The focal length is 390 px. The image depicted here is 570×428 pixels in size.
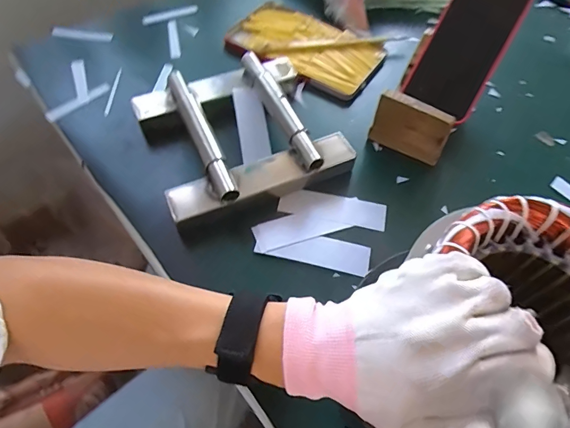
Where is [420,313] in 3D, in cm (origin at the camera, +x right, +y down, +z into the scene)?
(6.9, 5.1, 20.0)

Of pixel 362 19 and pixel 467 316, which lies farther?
pixel 362 19

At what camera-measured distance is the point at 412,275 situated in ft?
0.705

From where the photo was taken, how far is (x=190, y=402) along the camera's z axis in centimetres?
46.4

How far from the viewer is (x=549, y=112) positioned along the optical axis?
0.492 m

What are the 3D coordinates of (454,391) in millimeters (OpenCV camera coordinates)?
(79, 82, 183)

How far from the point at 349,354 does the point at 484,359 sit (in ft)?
0.221

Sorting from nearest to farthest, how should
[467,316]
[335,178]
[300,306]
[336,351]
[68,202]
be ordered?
[467,316] → [336,351] → [300,306] → [335,178] → [68,202]

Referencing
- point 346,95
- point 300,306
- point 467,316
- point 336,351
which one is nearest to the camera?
point 467,316

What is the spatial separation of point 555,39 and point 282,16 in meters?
0.399

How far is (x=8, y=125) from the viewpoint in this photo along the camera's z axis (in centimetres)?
100.5

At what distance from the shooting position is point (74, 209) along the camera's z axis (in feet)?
2.889

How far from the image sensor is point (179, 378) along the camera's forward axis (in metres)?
0.471

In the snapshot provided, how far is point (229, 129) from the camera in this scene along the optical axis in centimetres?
44.4

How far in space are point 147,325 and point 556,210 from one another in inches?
10.39

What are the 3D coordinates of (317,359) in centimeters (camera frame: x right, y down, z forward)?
(1.8, 8.4, 22.6)

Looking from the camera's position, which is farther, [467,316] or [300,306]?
[300,306]

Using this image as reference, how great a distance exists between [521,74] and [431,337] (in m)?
0.488

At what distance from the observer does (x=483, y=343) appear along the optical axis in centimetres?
18.2

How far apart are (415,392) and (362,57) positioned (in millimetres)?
447

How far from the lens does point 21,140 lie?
1.077m

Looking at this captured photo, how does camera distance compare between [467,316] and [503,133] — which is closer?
[467,316]

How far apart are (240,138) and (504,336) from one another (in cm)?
33.1
